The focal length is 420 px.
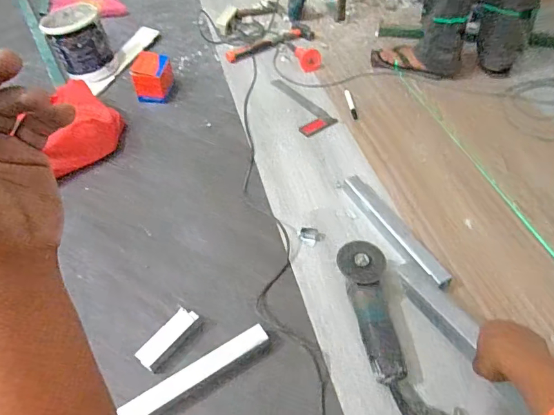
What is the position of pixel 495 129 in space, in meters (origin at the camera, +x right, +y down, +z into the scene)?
(0.647, -0.232, 1.234)

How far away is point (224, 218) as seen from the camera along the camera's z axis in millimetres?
1012

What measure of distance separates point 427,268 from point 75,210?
78.7 centimetres

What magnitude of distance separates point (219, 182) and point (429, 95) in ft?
2.594

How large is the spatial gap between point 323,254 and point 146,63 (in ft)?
2.623

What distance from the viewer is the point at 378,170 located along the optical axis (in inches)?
44.69

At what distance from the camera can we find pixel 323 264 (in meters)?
0.931

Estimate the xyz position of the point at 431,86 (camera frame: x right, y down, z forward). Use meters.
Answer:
(0.522, -0.409, 1.410)

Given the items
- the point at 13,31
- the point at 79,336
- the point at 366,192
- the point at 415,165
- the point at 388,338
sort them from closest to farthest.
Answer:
1. the point at 79,336
2. the point at 388,338
3. the point at 366,192
4. the point at 415,165
5. the point at 13,31

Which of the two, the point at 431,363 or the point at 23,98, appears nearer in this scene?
the point at 23,98

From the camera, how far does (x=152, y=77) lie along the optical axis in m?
1.248

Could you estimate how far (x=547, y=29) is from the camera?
1.655 meters

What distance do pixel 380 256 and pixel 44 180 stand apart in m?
0.668

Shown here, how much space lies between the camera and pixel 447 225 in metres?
1.003

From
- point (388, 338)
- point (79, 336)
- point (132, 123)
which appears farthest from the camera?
point (132, 123)

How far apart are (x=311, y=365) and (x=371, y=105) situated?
831 mm

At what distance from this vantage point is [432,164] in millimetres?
1137

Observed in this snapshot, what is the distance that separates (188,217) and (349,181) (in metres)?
0.409

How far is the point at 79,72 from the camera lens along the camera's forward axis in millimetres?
1308

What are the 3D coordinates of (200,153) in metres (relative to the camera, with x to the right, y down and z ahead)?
(-0.213, -0.153, 1.167)

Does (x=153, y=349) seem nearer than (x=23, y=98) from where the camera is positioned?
No

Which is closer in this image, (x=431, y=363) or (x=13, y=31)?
(x=431, y=363)

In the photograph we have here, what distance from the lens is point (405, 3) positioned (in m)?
1.709
